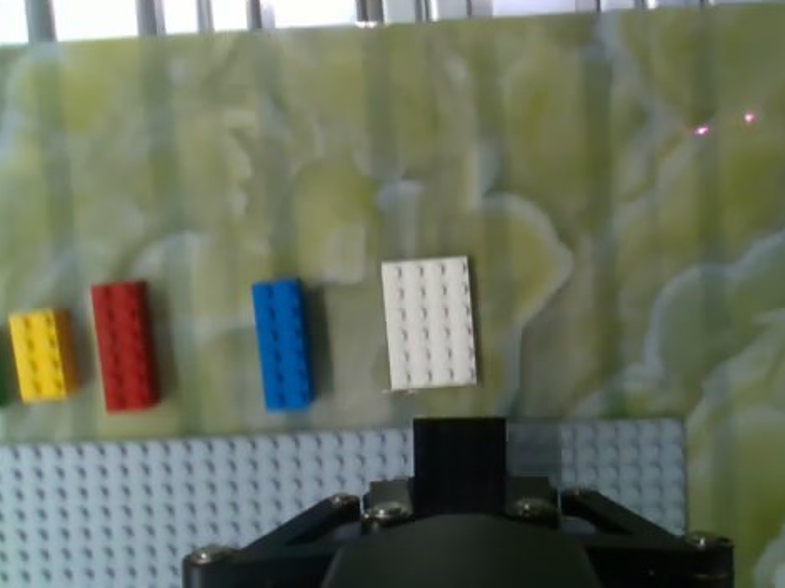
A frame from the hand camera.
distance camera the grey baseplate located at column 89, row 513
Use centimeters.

28.4 cm.

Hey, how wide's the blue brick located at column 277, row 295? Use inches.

0.7 in.

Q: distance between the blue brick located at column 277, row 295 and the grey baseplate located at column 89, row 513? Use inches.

4.4 in.

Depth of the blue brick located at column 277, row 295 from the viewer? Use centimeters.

27.2 cm.

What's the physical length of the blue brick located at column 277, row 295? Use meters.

0.046 m.

